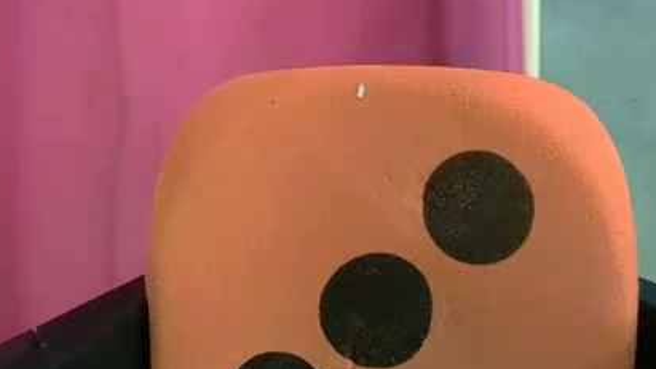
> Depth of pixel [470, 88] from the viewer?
Roughly 82 millimetres.
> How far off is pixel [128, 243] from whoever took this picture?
Roughly 199 millimetres.
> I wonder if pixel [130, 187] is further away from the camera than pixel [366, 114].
Yep.
